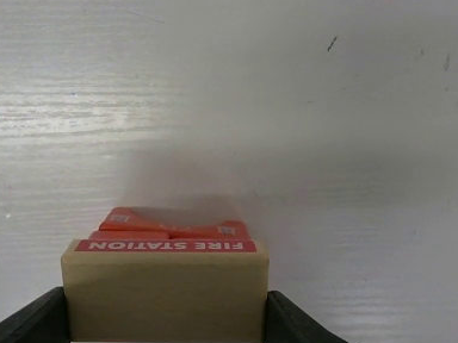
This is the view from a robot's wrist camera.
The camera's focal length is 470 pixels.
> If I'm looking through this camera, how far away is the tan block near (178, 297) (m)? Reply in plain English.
Approximately 0.139 m.
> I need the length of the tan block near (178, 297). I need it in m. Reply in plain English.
I'd put the tan block near (178, 297) at 0.060 m.
